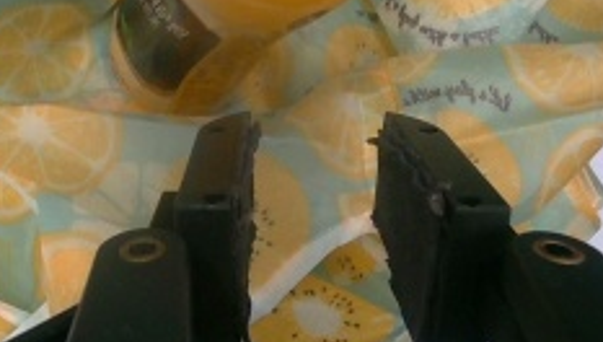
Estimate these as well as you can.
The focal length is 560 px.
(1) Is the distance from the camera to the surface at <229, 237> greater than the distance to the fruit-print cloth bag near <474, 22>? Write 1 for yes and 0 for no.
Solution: 0
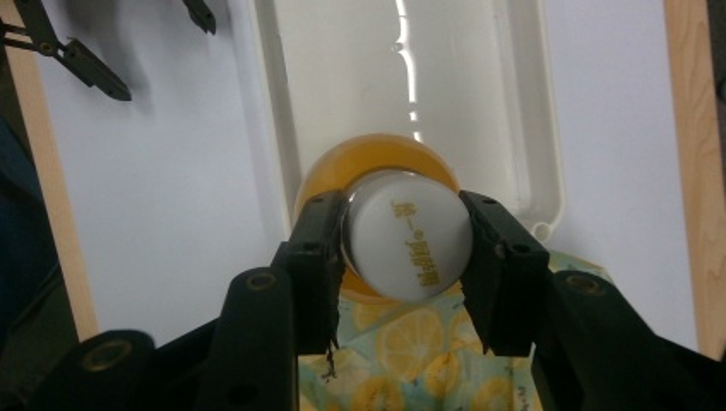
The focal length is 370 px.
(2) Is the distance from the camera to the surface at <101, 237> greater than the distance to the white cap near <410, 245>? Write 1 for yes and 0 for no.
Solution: 1
